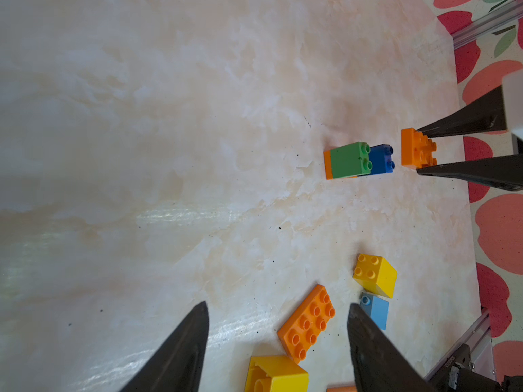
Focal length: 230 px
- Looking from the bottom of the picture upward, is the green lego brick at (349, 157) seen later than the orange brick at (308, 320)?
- yes
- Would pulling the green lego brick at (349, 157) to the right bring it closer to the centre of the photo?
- no
